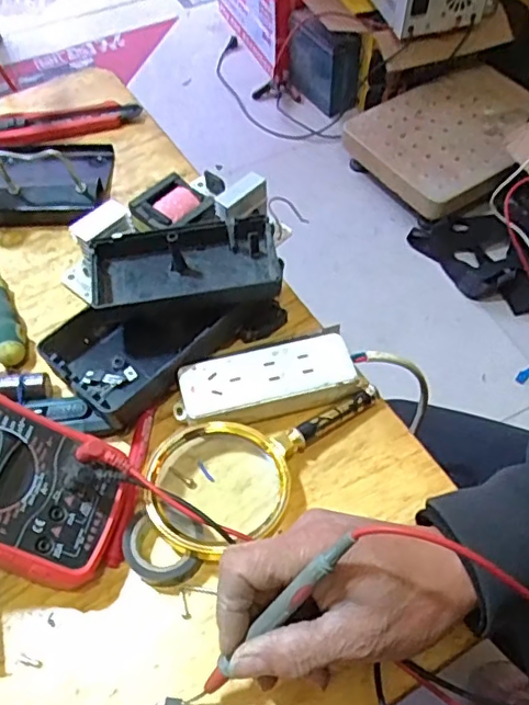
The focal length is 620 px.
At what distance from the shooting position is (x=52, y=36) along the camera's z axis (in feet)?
5.740

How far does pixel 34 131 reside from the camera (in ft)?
1.975

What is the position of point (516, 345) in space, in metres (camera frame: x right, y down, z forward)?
(0.455, -0.010, 1.119)

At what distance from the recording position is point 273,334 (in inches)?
18.73

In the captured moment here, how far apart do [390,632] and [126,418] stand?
0.227 metres

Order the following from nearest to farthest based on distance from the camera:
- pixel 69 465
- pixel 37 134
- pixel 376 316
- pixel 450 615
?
pixel 450 615 < pixel 69 465 < pixel 37 134 < pixel 376 316

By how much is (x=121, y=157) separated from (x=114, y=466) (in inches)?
13.92

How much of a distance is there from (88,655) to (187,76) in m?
1.459

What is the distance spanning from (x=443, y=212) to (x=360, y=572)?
1.079 m

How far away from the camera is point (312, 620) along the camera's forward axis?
0.982 ft

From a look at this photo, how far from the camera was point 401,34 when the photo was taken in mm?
1317

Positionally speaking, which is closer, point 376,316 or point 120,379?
point 120,379

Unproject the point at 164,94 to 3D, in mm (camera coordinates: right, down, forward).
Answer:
(-235, -604, 1519)

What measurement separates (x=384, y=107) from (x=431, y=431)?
929mm

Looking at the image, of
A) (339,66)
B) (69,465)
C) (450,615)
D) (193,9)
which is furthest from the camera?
(193,9)

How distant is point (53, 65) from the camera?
62.71 inches

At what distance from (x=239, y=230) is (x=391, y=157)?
92.8cm

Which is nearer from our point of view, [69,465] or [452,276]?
[69,465]

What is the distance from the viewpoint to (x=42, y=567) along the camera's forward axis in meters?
0.339

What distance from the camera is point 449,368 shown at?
1102mm

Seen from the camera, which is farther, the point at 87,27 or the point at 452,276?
the point at 87,27

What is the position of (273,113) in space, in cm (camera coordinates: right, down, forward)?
(2.2, -54.4, 146.8)

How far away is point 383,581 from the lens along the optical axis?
0.963 ft
